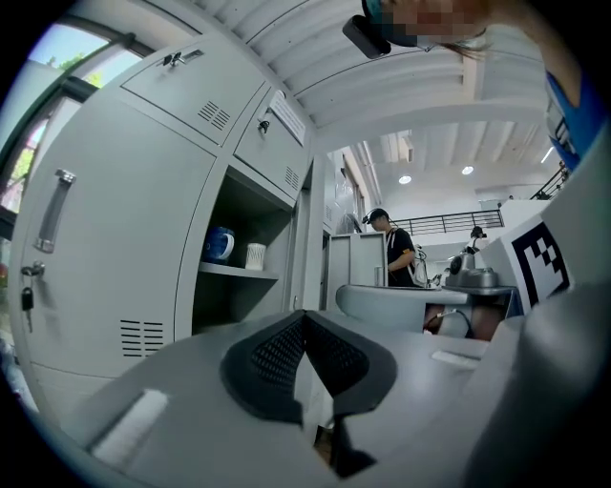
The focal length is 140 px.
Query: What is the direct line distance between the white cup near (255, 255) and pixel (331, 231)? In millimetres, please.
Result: 410 mm
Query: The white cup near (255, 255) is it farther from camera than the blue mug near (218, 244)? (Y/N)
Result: Y.
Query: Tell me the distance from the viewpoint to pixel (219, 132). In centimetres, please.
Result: About 24.7 cm.
